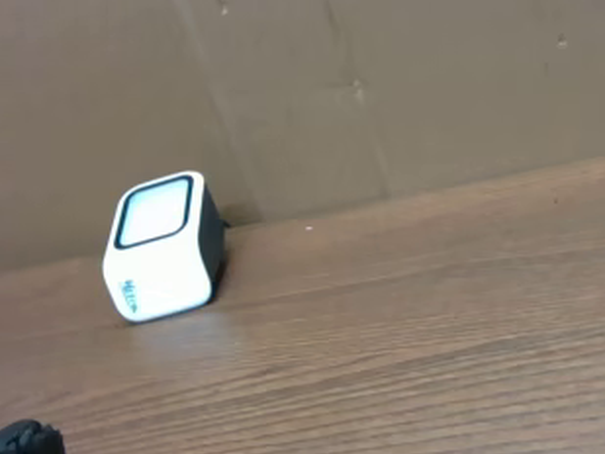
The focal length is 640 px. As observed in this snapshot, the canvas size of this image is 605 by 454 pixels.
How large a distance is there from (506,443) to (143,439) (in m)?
0.241

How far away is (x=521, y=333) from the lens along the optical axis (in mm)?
391

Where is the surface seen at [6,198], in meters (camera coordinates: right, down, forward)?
(-0.354, -0.035, 0.822)

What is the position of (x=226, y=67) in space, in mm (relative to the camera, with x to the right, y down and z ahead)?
(-73, -159, 647)

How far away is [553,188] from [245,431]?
340 mm

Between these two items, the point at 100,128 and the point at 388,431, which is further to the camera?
the point at 100,128

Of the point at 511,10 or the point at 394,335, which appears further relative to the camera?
the point at 511,10

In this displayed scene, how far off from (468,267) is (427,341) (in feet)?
0.302

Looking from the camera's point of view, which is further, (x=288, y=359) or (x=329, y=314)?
(x=329, y=314)

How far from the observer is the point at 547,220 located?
50.5cm

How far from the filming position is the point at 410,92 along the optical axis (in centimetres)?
60.3

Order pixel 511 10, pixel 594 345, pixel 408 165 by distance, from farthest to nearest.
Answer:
pixel 408 165
pixel 511 10
pixel 594 345

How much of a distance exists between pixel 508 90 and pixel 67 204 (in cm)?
52.9

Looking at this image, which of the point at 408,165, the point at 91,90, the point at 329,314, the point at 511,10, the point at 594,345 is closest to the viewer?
the point at 594,345

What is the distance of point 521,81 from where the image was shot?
565mm

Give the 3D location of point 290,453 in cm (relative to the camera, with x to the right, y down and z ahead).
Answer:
(-0.6, 13.2, 37.4)

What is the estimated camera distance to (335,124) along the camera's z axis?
641 millimetres

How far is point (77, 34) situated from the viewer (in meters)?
0.679

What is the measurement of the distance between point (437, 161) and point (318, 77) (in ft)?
0.473

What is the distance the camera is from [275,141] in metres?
0.672

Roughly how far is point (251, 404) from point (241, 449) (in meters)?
0.041

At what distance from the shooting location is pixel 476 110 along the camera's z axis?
591 mm

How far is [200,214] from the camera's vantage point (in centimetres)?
59.2
